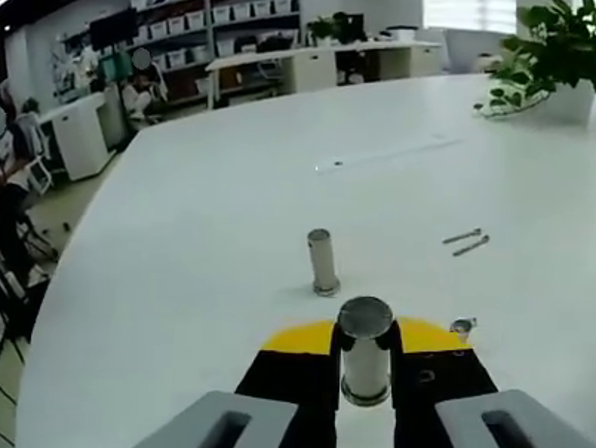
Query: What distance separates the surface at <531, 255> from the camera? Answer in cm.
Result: 27.0
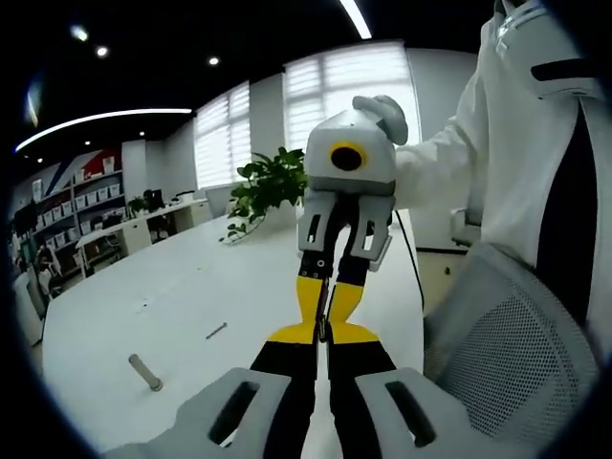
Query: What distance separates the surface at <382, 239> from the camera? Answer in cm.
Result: 15.5
